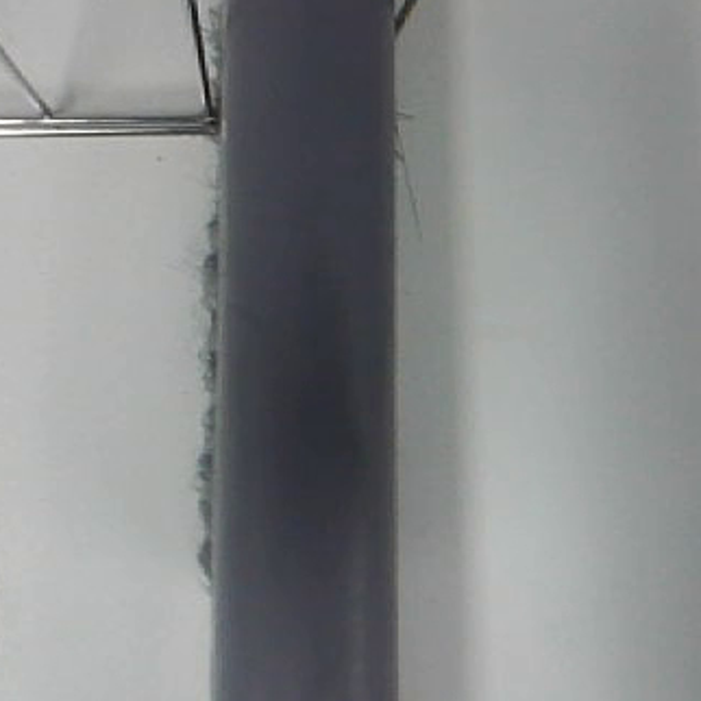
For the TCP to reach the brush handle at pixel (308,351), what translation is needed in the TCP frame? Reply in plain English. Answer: Should be 9 mm left, 1 mm up and 50 mm forward.
